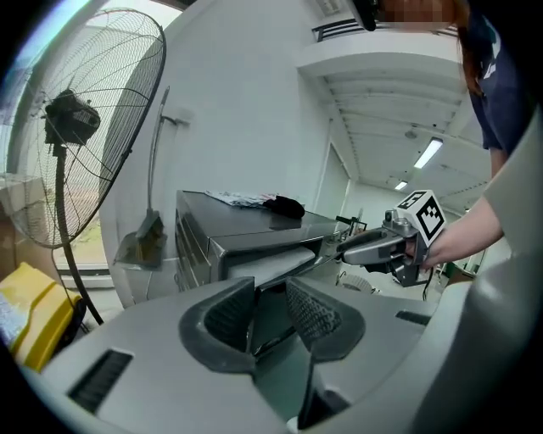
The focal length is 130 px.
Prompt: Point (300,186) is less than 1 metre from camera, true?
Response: no

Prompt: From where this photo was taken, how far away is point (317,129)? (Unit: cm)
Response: 171.8 centimetres

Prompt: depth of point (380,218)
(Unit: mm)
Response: 3970 millimetres

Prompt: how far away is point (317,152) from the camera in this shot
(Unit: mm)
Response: 1910 millimetres

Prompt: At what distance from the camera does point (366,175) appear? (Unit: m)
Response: 4.734 metres

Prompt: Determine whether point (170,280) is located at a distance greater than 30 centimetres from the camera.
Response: yes

